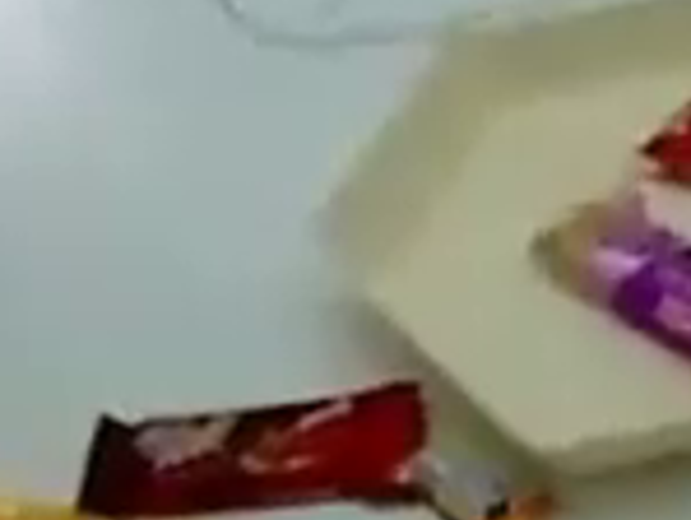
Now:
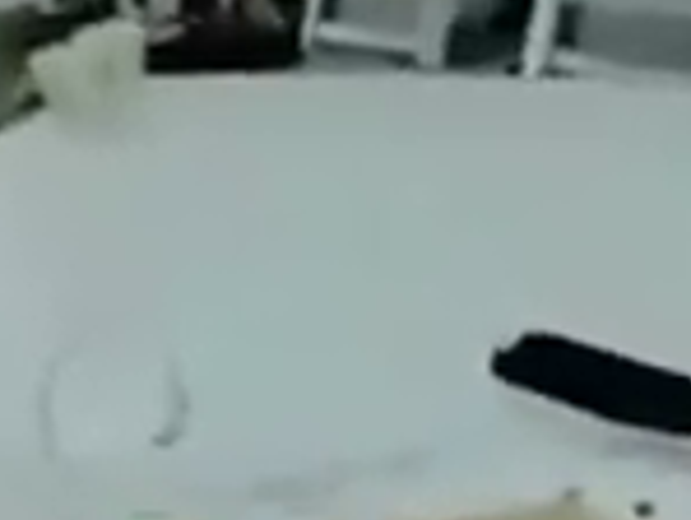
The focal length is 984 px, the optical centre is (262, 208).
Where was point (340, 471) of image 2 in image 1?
out of view
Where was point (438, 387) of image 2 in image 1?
out of view
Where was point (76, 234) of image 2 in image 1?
out of view
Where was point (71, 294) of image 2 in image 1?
out of view
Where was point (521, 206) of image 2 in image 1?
out of view
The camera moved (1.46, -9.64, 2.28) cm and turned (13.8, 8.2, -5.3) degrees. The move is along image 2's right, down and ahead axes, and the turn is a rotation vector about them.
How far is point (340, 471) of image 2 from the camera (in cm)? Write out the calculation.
Same point in image 1: out of view, so can't triangulate
Depth by eye ~ 43.0 cm
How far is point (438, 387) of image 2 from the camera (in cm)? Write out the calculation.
Same point in image 1: out of view, so can't triangulate
Depth by eye ~ 48.0 cm
